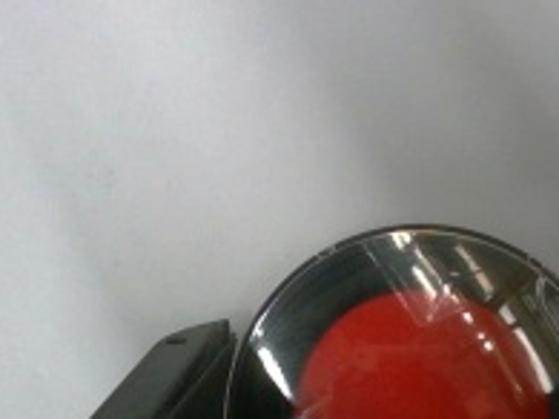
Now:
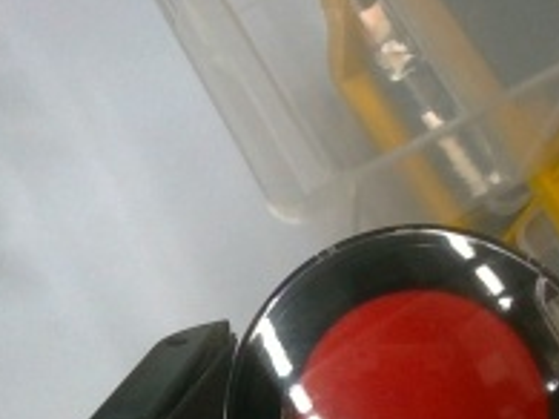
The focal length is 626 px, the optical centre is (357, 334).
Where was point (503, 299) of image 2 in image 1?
moved
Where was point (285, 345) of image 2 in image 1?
moved
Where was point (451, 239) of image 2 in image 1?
moved
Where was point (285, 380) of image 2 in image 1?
moved
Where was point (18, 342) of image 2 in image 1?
out of view
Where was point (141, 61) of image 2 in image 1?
out of view
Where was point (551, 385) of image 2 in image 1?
moved
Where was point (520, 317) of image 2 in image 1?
moved
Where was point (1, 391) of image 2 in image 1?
out of view
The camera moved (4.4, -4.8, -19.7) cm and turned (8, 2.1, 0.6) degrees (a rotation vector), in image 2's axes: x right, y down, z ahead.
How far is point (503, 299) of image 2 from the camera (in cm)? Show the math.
In image 1: it moved, so can't triangulate
Estimated depth: about 8.2 cm
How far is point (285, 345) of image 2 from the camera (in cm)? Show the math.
In image 1: it moved, so can't triangulate
Estimated depth: about 8.3 cm
